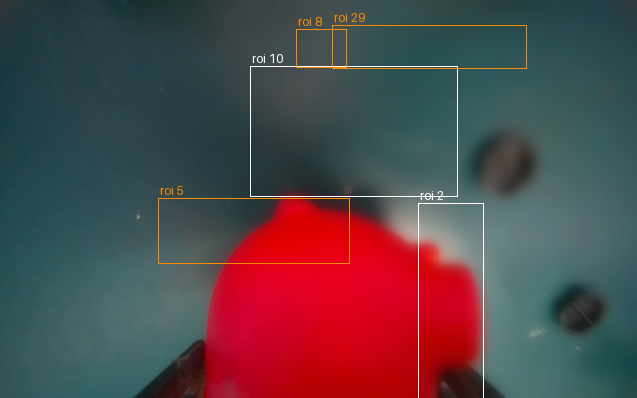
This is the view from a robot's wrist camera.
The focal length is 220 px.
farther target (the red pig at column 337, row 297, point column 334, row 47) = Point column 334, row 47.
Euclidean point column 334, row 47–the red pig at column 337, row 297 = 12.0 centimeters.
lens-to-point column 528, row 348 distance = 18.1 centimeters.
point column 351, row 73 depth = 12.6 centimeters.
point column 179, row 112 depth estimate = 12.7 centimeters.
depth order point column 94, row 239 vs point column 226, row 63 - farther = Point column 94, row 239.
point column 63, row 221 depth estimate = 13.9 centimeters.
